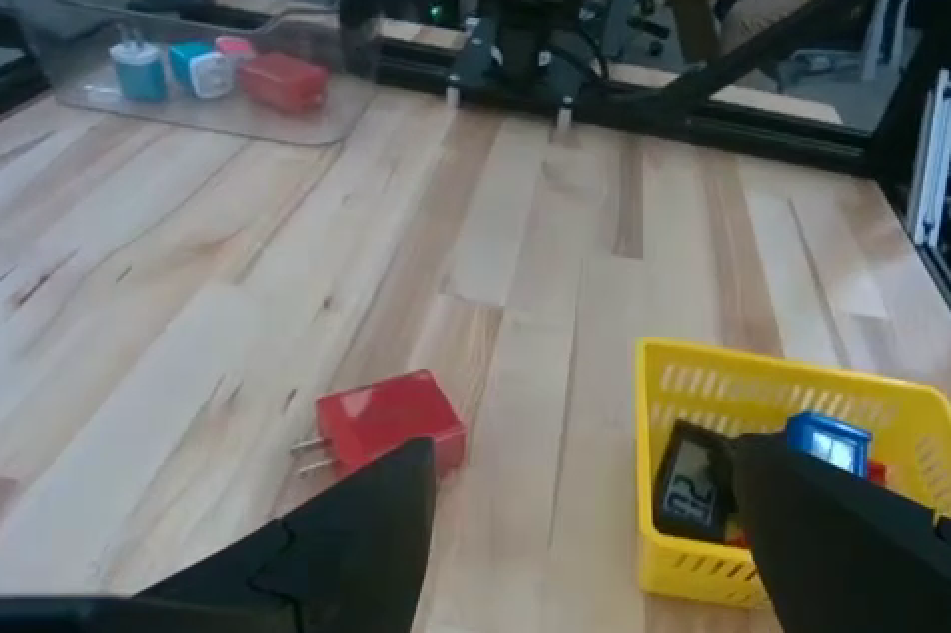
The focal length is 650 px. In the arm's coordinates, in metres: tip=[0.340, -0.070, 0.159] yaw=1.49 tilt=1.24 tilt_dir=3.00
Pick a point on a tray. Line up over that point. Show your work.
Tray: at (694, 562)
Going straight down, the gripper lands: below the image
Gap right in the image ≈ 0.068 m
Gap up in the image ≈ 0.065 m
Image right, in the arm's axes = (cos(yaw), sin(yaw)) = (cos(1.49), sin(1.49)) = (0.081, 0.997)
Image up, in the arm's axes = (-sin(yaw), cos(yaw)) = (-0.997, 0.081)
Move = gap right · image right + gap up · image up = 0.068 · (0.081, 0.997) + 0.065 · (-0.997, 0.081) = (-0.059, 0.073) m
New position = tip + move = (0.340, -0.070) + (-0.059, 0.073) = (0.281, 0.003) m
Length of the move = √((-0.059)² + 0.073²) = 0.094 m
Lined up before moving (within 0.02 m)? 0.094 ≥ 0.02, so no
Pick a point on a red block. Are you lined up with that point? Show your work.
Red block: at (388, 420)
Going straight down, the gripper lands: below the image
Gap right in the image ≈ -0.057 m
Gap up in the image ≈ 0.134 m
Image right, in the arm's axes = (cos(yaw), sin(yaw)) = (cos(1.49), sin(1.49)) = (0.081, 0.997)
Image up, in the arm's axes = (-sin(yaw), cos(yaw)) = (-0.997, 0.081)
Move = gap right · image right + gap up · image up = -0.057 · (0.081, 0.997) + 0.134 · (-0.997, 0.081) = (-0.138, -0.046) m
New position = tip + move = (0.340, -0.070) + (-0.138, -0.046) = (0.202, -0.116) m
Length of the move = √((-0.138)² + (-0.046)²) = 0.145 m
Lined up (within 0.02 m)? 0.145 ≥ 0.02, so no
